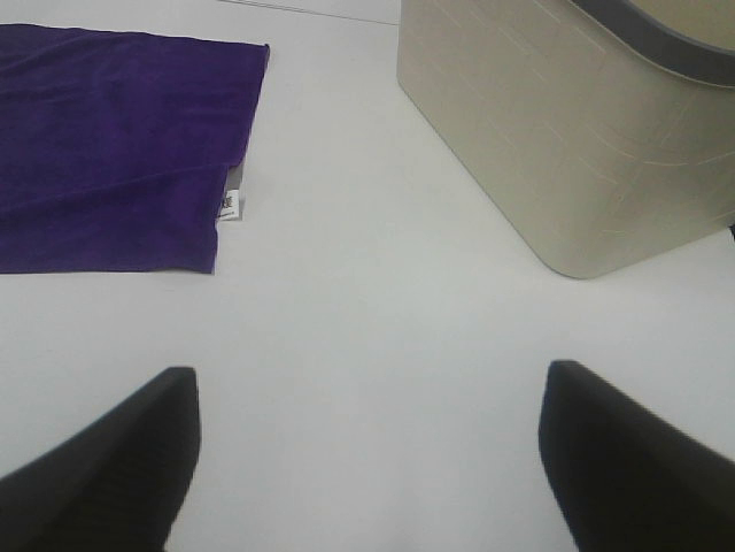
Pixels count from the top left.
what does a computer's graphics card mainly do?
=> it handles drawing images and video so they can be shown on a screen.
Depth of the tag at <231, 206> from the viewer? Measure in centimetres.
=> 47.2 cm
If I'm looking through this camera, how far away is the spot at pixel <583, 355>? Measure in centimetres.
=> 40.3 cm
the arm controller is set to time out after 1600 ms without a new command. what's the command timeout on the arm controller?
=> it's set to 1600 ms.
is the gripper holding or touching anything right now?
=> no, nothing visible
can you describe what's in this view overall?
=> a mostly bare white surface with a folded purple cloth at the upper left, which has a small white label sticking out of it. at the upper right there's a big beige container with a dark rim, only partly in view. two dark gripper fingers poke in from the bottom corners.
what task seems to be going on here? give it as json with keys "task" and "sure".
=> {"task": "possibly folding the cloth or putting it in the container", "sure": false}
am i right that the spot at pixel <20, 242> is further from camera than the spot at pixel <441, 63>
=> No
